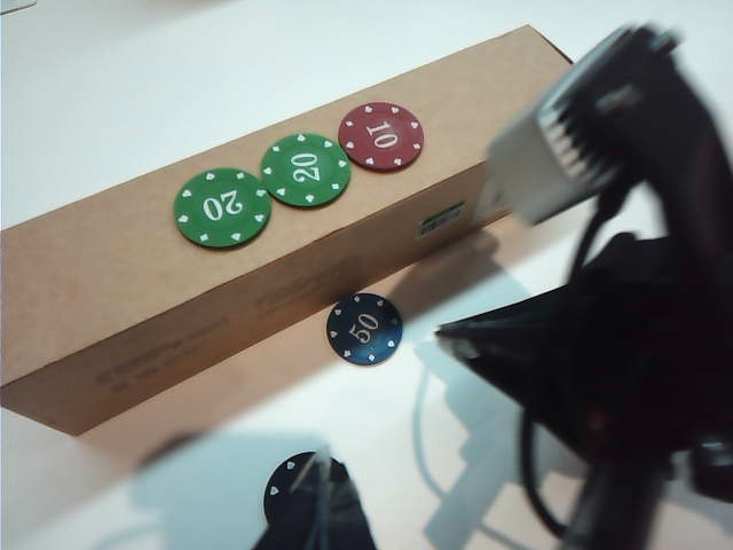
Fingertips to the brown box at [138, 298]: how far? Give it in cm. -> It measures 13.3 cm.
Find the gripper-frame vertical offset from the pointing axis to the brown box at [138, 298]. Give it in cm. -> Go 2.3 cm down.
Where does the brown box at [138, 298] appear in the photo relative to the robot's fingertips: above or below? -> The brown box at [138, 298] appears above the robot's fingertips in the photo.
